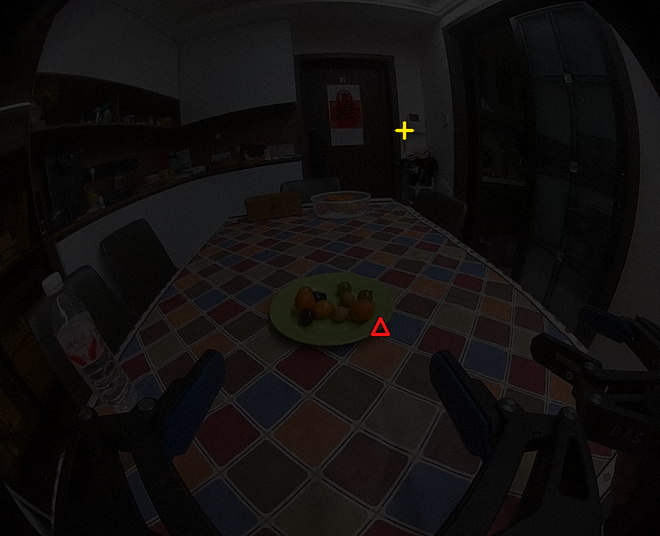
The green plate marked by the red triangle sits 0.380 metres from the camera.
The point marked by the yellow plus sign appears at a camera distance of 2.088 metres.
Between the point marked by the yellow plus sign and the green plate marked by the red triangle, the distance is 2.390 metres.
